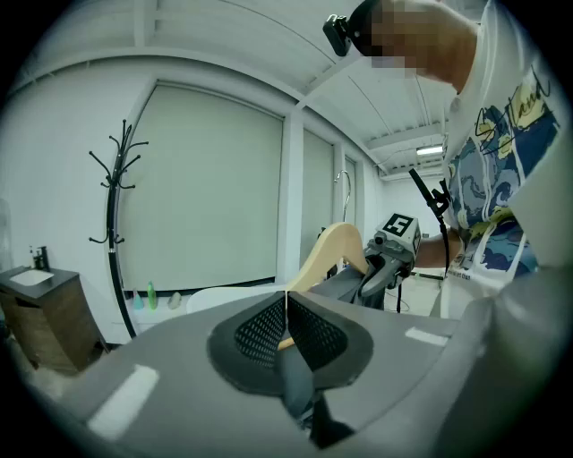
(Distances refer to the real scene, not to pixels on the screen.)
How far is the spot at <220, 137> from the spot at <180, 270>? 123.9 centimeters or so.
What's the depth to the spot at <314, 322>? Around 7.1 centimeters.
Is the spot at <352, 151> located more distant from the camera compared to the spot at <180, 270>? Yes.
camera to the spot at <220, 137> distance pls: It's roughly 105.4 centimeters from the lens.
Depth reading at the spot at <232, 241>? That's 117.8 centimeters.
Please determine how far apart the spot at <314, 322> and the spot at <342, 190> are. Just about 204.7 centimeters.
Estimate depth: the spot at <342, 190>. Estimated at 185.7 centimeters.
